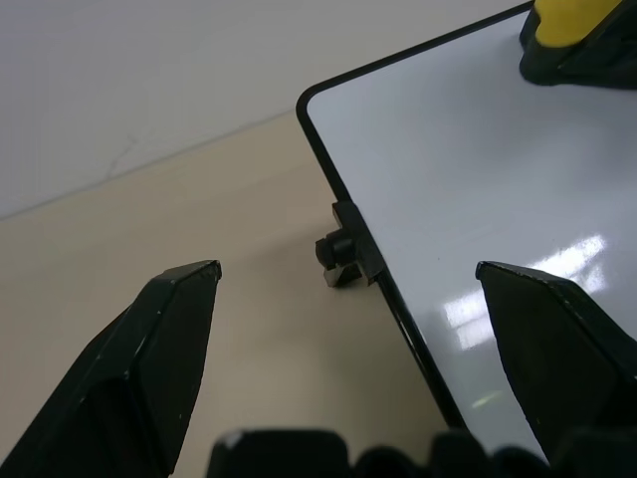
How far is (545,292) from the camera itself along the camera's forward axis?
76mm

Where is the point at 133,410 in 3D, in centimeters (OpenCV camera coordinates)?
(-2.9, 2.7, 6.1)

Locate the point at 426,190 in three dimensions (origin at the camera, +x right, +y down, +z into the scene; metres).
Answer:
(0.043, -0.020, 0.158)

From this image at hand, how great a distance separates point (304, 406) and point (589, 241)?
0.16 meters

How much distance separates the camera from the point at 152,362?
0.06 meters

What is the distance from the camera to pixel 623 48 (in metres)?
0.14

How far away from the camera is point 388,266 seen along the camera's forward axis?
0.489 ft

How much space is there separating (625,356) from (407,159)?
117 mm

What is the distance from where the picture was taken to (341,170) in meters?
0.17

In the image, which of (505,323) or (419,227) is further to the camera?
(419,227)

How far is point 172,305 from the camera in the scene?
72 mm

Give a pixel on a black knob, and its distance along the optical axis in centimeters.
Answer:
[338,254], 15.0 centimeters

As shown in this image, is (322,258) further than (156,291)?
Yes

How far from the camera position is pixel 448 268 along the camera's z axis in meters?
0.15

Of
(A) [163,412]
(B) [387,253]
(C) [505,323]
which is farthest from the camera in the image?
(B) [387,253]

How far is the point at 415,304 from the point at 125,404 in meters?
0.10

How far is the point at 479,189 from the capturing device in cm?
15.6

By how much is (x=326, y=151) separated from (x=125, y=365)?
0.13 metres
